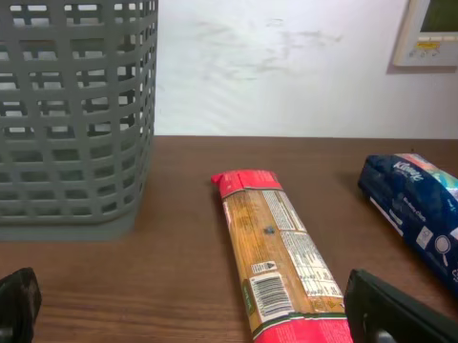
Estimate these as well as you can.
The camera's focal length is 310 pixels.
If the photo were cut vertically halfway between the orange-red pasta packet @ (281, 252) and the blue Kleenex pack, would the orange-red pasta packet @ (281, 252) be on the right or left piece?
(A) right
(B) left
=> (B) left
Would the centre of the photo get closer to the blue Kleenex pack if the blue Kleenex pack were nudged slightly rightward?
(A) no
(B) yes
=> (A) no
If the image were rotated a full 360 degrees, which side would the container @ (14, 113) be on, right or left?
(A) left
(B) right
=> (A) left
